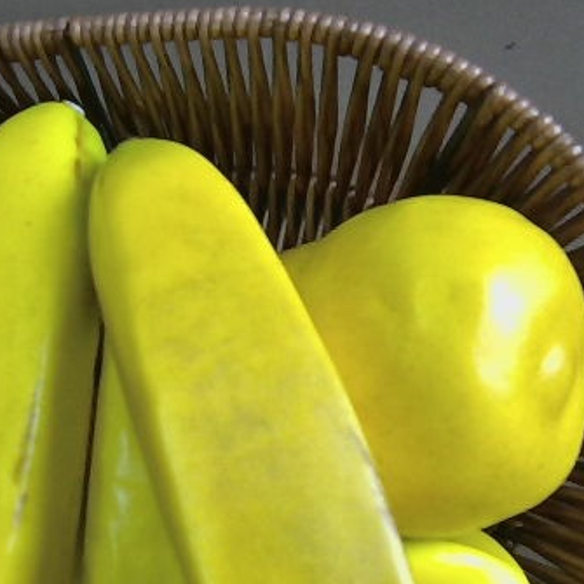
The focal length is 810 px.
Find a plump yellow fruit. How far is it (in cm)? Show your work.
Pixel: (445, 304)
Edge pixels: (401, 200), (532, 504)
Size in the image = sqrt((532 - 401)**2 + (504 - 200)**2) = 331 px
Physical size ~ 7.1 cm
Depth = focal length * physical size / size in the image = 810 * 7.1 / 331 = 17.4 cm
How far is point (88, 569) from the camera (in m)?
0.161
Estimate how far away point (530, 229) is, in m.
0.175
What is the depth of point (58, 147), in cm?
18.7
